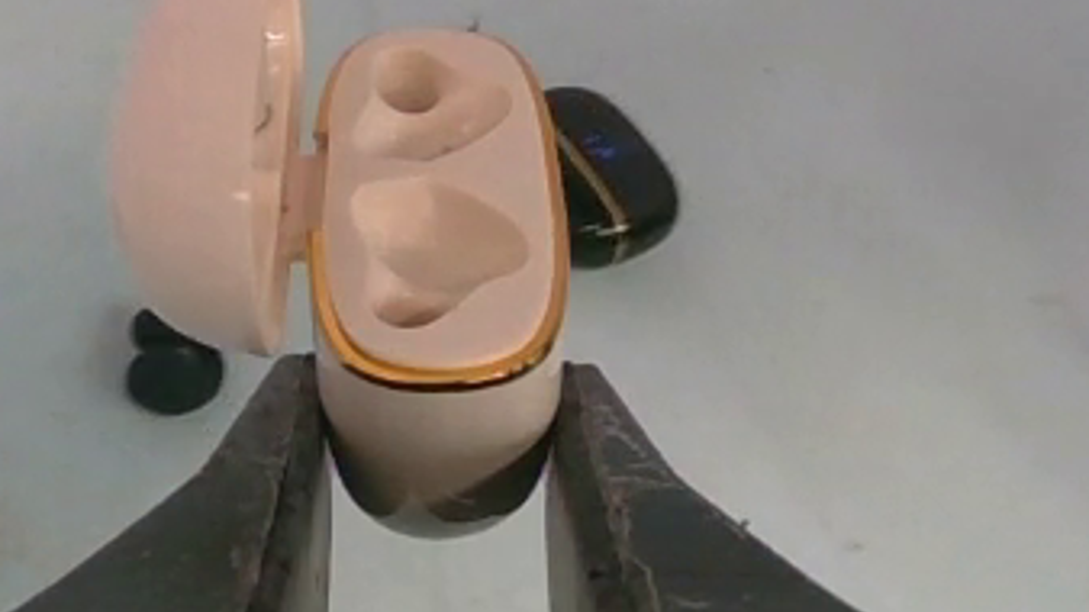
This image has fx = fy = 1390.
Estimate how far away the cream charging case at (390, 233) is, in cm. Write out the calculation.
Real size: about 4.9 cm
Edge pixels: (152, 7), (558, 393)
Size in pixels = sqrt((558 - 152)^2 + (393 - 7)^2) = 560 px
Depth = focal length * real size / size in pixels = 1390 * 4.9 / 560 = 12.2 cm
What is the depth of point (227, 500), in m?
0.10
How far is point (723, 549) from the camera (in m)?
0.10
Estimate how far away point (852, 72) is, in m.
0.45
